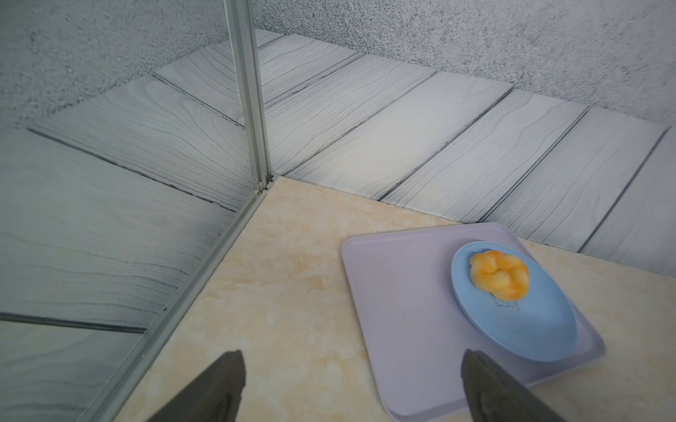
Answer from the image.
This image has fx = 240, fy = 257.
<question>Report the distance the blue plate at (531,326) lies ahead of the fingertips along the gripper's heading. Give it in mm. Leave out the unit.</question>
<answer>192</answer>
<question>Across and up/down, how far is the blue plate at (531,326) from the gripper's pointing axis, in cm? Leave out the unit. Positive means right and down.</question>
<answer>[+28.8, +21.1]</answer>
